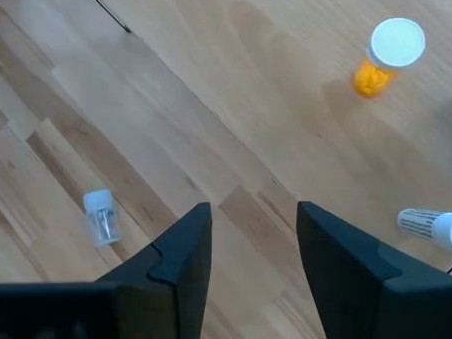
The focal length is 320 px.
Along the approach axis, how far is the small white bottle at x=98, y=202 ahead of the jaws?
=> The small white bottle at x=98, y=202 is 25 cm ahead.
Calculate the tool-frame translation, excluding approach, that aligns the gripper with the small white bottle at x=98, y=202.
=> Shift 17 cm to the left and 13 cm down.
